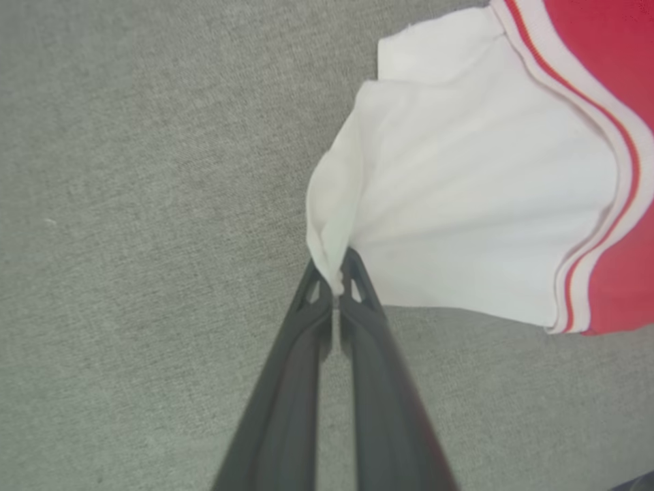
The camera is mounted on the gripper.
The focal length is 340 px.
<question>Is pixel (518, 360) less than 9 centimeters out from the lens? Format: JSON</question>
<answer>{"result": false}</answer>
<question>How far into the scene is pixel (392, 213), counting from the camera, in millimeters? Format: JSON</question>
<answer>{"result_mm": 146}</answer>
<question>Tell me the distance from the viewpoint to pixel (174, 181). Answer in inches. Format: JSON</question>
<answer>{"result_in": 5.9}</answer>
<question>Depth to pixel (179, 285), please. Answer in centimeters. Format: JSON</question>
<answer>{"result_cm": 15.4}</answer>
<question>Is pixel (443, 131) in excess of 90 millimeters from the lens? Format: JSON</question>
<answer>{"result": true}</answer>
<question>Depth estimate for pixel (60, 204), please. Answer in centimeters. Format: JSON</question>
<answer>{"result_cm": 15.6}</answer>
